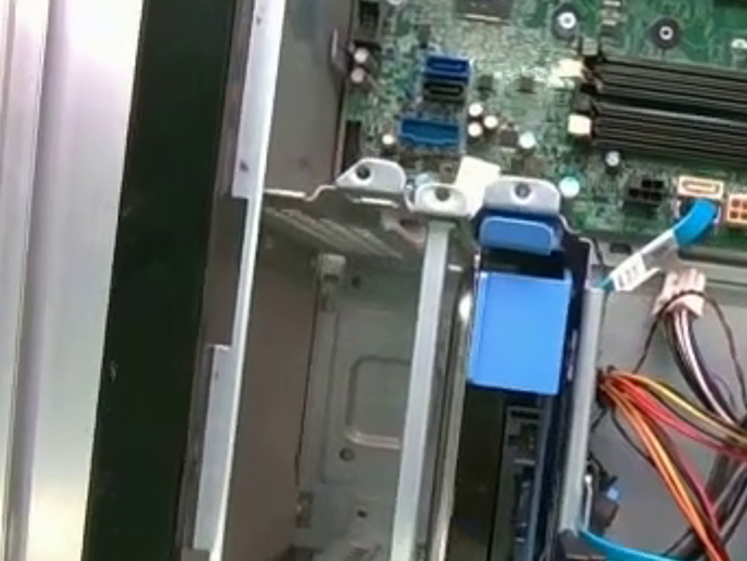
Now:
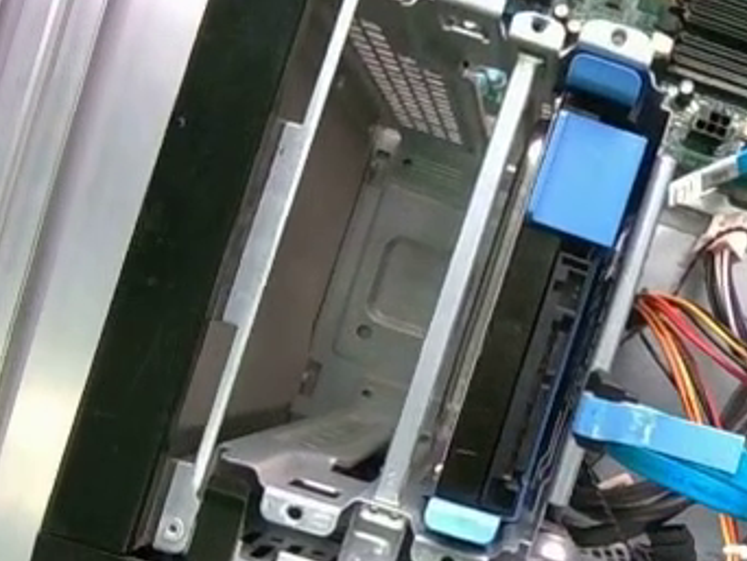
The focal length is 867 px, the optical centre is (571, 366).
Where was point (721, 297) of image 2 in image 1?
[687, 358]
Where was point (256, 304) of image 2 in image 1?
[222, 522]
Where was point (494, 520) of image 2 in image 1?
out of view
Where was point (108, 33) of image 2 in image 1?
[40, 214]
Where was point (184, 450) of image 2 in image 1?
out of view
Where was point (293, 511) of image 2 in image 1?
out of view
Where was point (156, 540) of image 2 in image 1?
out of view
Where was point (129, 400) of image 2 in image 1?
out of view
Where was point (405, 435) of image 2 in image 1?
out of view
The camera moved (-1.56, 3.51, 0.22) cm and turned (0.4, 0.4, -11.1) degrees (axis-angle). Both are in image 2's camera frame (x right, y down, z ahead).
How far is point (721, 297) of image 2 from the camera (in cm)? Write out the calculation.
Match in image 1: (687, 358)
Lens distortion: small
With the camera's turn undone = (687, 358) rotated by (-0.4, -0.4, 11.1) degrees = (680, 386)
Shift in y = 386 - 297 = 89 px
Pixels from centre = 386 - 366 = 20 px
Depth = (focal length * move down - pixels from centre * move ahead) / shift = (867 * 3.51 - 20 * 0.22) / 89 = (3043.17 - 4.4) / 89 = 3038.77 / 89 = 34.1 cm
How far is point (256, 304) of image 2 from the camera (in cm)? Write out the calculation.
Match in image 1: (222, 522)
Lens distortion: small
With the camera's turn undone = (222, 522) rotated by (-0.4, -0.4, 11.1) degrees = (190, 458)
Shift in y = 458 - 304 = 154 px
Pixels from centre = 458 - 366 = 92 px
Depth = (focal length * move down - pixels from centre * move ahead) / shift = (867 * 3.51 - 92 * 0.22) / 154 = (3043.17 - 20.24) / 154 = 3022.93 / 154 = 19.6 cm
